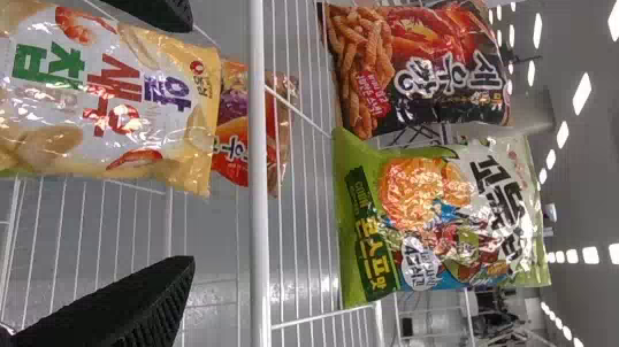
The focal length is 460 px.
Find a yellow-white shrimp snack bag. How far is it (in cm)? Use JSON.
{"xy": [105, 93], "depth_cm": 42.5}
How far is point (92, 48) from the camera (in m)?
0.426
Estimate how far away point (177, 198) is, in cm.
61.7
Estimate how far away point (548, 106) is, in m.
6.359
